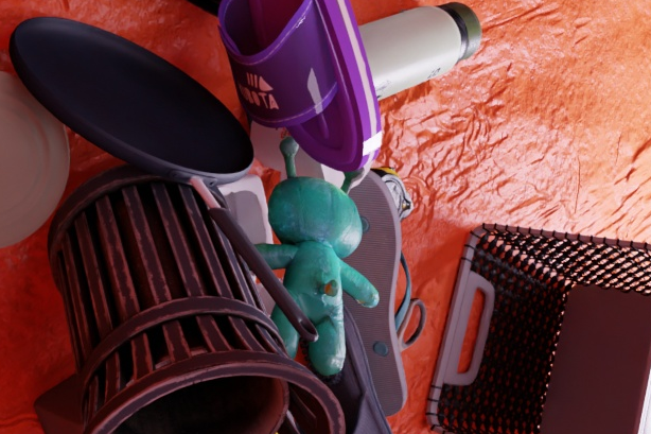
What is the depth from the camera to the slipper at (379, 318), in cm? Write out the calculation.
Edges: (373, 172), (382, 410)
True size across the view ≈ 23.8 cm
Apparent size = √((382 - 373)² + (410 - 172)²) = 238 px
Focal length ≈ 970 px
Depth = focal length · true size / apparent size = 970 · 23.8 / 238 = 97.0 cm
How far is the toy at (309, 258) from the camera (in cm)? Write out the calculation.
Edges: (284, 137), (338, 374)
True size across the view ≈ 19.4 cm
Apparent size = √((338 - 284)² + (374 - 137)²) = 243 px
Depth = focal length · true size / apparent size = 970 · 19.4 / 243 = 77.4 cm
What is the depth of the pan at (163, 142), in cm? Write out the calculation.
Edges: (10, 52), (315, 326)
True size across the view ≈ 28.5 cm
Apparent size = √((315 - 10)² + (326 - 52)²) = 410 px
Depth = focal length · true size / apparent size = 970 · 28.5 / 410 = 67.4 cm
